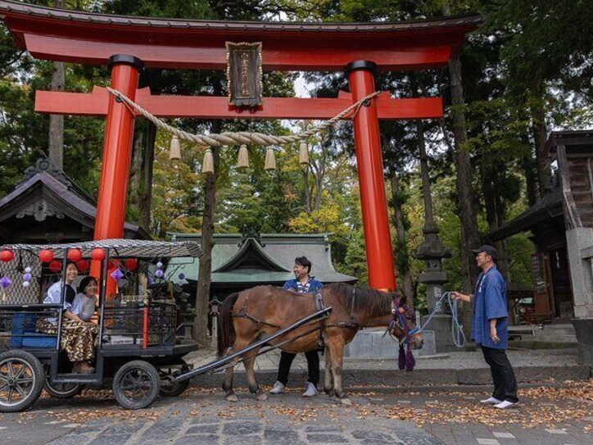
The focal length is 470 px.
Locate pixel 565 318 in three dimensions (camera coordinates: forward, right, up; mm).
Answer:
(15337, 8771, -3123)

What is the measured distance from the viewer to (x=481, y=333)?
19.2ft

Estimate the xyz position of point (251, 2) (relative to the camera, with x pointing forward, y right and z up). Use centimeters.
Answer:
(1654, -159, 773)

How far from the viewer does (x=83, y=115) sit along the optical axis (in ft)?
33.0

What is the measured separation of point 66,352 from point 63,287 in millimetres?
884

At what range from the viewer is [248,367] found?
6631mm

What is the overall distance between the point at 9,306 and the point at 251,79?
20.9 ft

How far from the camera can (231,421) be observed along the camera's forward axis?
4999 mm

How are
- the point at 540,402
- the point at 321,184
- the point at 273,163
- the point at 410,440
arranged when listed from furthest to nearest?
the point at 321,184, the point at 273,163, the point at 540,402, the point at 410,440

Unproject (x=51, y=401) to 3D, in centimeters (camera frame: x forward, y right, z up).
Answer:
(684, -352, -256)

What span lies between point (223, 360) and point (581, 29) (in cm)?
960

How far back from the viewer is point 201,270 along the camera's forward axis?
14.3 m

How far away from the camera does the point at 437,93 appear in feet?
57.6

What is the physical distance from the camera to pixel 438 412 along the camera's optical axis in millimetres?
5463

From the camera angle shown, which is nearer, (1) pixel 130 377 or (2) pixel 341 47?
(1) pixel 130 377

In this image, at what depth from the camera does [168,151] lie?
84.8 ft

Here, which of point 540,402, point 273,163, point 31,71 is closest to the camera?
point 540,402

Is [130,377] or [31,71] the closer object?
[130,377]

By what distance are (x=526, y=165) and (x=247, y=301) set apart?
16679mm

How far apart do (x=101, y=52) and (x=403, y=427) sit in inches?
366

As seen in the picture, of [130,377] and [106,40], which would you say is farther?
[106,40]

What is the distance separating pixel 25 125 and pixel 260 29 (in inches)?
419

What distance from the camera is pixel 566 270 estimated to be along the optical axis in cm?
1635
